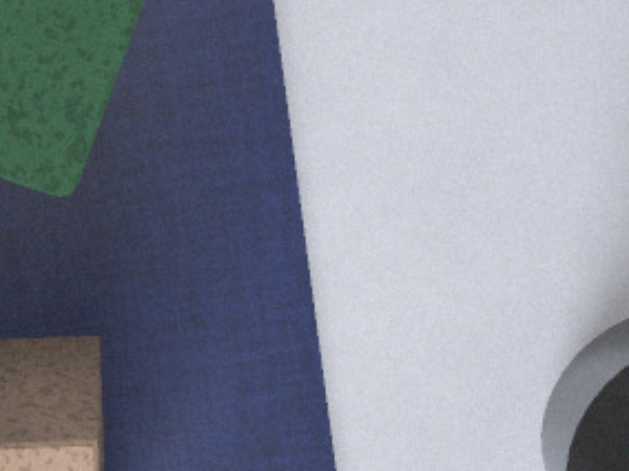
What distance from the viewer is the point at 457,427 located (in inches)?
9.93

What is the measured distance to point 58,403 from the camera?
19.9 cm

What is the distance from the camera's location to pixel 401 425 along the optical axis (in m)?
0.250

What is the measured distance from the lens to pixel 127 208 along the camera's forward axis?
0.725 feet

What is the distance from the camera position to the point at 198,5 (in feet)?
0.691

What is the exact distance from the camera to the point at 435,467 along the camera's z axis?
0.836ft

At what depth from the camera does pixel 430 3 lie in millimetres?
220

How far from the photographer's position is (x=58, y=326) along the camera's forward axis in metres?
0.227

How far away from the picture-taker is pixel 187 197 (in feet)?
0.730
